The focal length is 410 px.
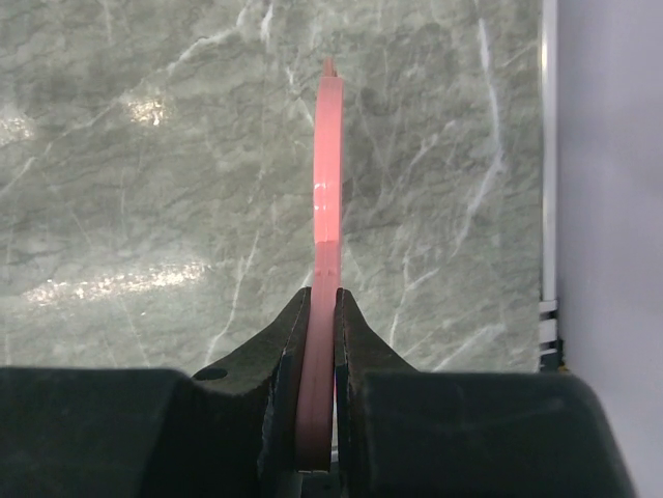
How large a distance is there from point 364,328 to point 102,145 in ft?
0.791

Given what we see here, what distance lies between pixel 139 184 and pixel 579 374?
391mm

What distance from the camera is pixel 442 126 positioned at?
0.282 m

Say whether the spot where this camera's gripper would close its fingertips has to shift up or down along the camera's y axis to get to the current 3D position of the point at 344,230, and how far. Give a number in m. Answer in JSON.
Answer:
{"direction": "up", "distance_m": 0.030}

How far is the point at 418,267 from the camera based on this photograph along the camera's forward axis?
12.13 inches

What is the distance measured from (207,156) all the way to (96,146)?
0.071 meters

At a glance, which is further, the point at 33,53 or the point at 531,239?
the point at 531,239

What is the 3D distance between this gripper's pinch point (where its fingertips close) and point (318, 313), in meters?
0.030

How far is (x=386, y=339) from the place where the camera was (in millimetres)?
321

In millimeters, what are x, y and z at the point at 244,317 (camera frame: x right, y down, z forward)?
(-70, 53, 304)

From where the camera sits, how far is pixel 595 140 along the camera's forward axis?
0.974ft

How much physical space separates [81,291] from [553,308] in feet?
1.216

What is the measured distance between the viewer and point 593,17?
27.3 cm

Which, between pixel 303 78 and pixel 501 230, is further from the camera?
pixel 501 230

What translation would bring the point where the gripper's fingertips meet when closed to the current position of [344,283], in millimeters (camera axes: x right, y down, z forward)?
(9, 9, 156)

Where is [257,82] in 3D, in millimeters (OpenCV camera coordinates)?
(-53, -106, 263)

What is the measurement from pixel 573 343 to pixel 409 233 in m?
0.188

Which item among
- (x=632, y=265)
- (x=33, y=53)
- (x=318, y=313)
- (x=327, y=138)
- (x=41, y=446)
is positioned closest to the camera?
(x=41, y=446)

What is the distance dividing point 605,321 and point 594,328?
0.047 feet

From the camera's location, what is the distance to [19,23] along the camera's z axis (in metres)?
0.241

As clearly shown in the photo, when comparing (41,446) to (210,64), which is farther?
(210,64)

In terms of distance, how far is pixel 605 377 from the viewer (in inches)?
13.19

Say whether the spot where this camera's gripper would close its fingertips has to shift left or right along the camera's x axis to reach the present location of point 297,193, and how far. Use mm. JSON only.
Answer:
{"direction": "left", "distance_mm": 23}

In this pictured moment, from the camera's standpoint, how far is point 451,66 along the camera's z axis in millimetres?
273

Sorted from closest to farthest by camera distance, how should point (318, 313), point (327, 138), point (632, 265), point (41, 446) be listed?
point (41, 446) < point (318, 313) < point (327, 138) < point (632, 265)

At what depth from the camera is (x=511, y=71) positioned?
27.8 centimetres

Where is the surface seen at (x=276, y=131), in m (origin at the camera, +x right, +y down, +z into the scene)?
(-0.042, -0.077, 0.272)
